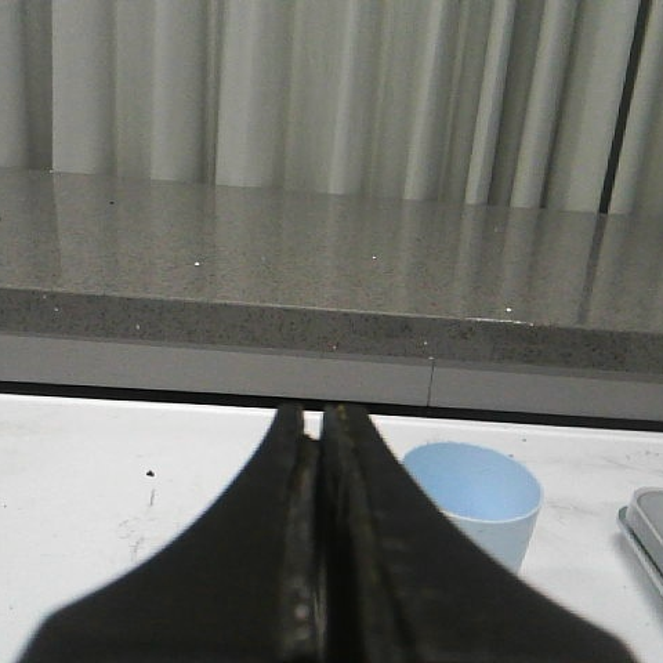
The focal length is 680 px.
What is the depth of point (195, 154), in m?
1.064
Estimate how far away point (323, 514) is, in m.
0.108
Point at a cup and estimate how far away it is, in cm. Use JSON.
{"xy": [482, 489], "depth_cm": 39.4}
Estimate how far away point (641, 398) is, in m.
0.606
